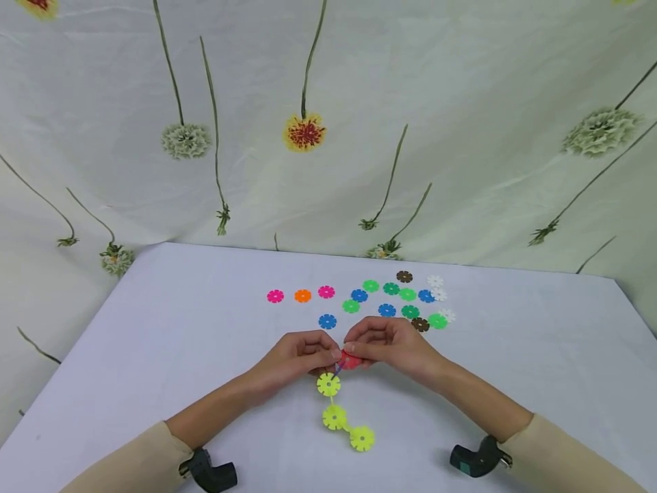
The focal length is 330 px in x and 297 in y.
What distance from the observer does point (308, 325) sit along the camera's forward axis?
604mm

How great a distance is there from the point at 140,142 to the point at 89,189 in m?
0.14

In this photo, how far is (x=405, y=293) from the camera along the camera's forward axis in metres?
0.66

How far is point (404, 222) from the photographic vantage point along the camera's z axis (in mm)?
619

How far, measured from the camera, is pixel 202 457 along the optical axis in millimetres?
386

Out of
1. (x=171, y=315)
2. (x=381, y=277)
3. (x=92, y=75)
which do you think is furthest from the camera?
(x=381, y=277)

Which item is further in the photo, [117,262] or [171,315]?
[117,262]

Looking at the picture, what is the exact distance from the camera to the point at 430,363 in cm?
43.6

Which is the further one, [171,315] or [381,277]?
[381,277]

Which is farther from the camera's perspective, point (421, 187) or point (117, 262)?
point (117, 262)

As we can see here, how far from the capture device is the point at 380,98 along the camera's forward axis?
1.444ft

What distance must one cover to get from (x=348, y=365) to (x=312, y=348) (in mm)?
60

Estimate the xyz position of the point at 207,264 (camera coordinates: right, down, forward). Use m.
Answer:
(-0.264, 0.043, 0.706)

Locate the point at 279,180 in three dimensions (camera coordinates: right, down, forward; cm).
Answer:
(-8.6, -12.8, 57.7)

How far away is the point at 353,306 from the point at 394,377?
0.557 ft

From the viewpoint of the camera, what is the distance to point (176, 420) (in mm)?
377

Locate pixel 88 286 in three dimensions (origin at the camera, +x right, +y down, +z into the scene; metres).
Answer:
(-0.457, 0.085, 0.605)

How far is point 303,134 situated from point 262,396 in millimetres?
417

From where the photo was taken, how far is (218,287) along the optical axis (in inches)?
26.06

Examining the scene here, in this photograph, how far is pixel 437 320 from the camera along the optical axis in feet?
2.04

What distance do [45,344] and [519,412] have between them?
69.5 cm

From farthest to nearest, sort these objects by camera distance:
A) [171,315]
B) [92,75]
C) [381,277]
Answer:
1. [381,277]
2. [171,315]
3. [92,75]

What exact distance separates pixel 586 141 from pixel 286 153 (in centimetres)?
44.1
